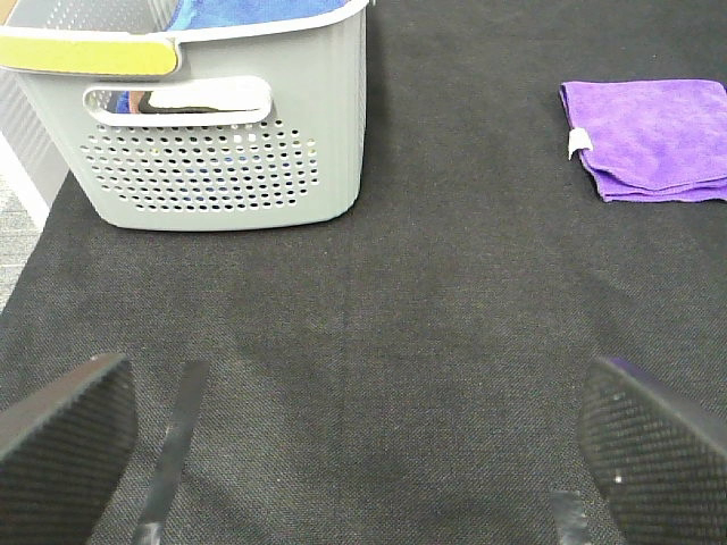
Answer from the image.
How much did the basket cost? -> I can't tell its price from the photo.
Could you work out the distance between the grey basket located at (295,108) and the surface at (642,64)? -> About 0.397 metres.
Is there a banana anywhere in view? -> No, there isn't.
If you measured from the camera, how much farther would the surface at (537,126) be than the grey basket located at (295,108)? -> About 0.161 metres.
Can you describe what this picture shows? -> A light grey plastic basket with cloth inside and a folded purple cloth sit on a black fabric surface, with dark ridged gripper fingers at the lower edges.
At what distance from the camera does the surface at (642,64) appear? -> About 0.567 metres.
